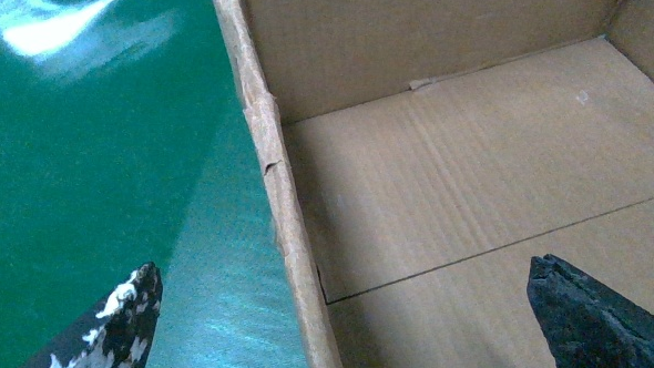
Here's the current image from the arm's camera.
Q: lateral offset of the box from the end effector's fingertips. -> 9.6 cm to the right
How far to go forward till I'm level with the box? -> ~26.9 cm
